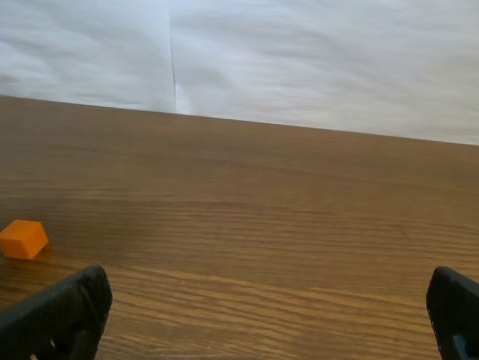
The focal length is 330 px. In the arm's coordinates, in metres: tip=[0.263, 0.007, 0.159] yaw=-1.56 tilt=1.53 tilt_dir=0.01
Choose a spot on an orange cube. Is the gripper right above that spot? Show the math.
Orange cube: at (23, 239)
Spot straight below the gripper: below the image
Error right in the image: about -0.224 m
Error up in the image: about 0.159 m
Image right, in the arm's axes = (cos(yaw), sin(yaw)) = (cos(-1.56), sin(-1.56)) = (0.011, -1.000)
Image up, in the arm's axes = (-sin(yaw), cos(yaw)) = (1.000, 0.011)
Move = error right * image right + error up * image up = -0.224 * (0.011, -1.000) + 0.159 * (1.000, 0.011) = (0.157, 0.226) m
Target = tip + move = (0.263, 0.007) + (0.157, 0.226) = (0.420, 0.233) m
Length of the move = sqrt(0.157^2 + 0.226^2) = 0.275 m
Lined up (within 0.02 m)? 0.275 >= 0.02, so no
